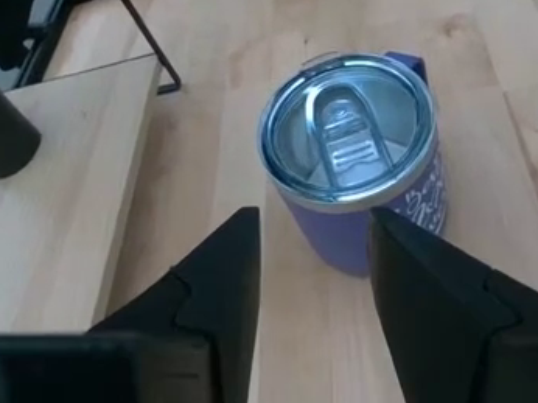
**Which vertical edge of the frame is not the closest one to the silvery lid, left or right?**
Left.

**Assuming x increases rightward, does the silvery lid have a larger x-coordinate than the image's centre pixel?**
Yes.

